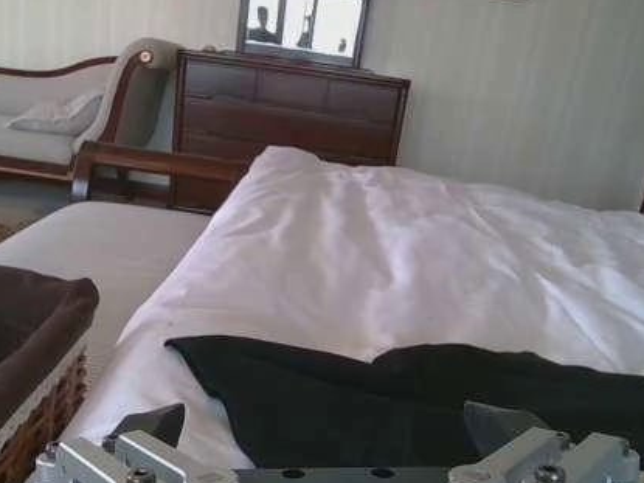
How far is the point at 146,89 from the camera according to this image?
117.46 inches

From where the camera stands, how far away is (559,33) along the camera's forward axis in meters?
3.455

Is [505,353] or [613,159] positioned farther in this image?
[613,159]

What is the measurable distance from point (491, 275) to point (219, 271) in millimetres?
374

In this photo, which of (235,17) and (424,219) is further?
(235,17)

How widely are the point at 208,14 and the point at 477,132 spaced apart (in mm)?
1640

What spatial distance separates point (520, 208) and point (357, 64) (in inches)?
88.21

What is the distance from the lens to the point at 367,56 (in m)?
3.462

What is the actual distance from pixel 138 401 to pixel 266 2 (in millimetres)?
3297

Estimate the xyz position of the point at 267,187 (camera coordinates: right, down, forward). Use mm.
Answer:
(-99, -97, 1108)

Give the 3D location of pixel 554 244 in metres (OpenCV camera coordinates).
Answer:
(0.402, 0.007, 1.078)

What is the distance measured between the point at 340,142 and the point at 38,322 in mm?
2709

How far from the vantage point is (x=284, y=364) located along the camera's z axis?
43.5 cm

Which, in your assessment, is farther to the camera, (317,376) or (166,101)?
(166,101)

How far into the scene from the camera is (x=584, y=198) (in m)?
3.682

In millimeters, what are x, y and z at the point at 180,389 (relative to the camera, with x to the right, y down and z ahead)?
(-87, 91, 369)

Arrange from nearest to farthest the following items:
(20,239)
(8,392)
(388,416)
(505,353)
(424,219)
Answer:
(8,392) → (388,416) → (505,353) → (424,219) → (20,239)

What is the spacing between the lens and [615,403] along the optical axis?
0.494 metres

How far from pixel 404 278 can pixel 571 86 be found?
320.8 centimetres

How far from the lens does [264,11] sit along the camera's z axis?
3350 millimetres

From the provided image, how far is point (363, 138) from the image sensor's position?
122.22 inches

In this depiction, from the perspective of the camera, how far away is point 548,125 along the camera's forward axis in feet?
11.748

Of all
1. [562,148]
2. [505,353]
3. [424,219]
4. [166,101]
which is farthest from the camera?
[562,148]
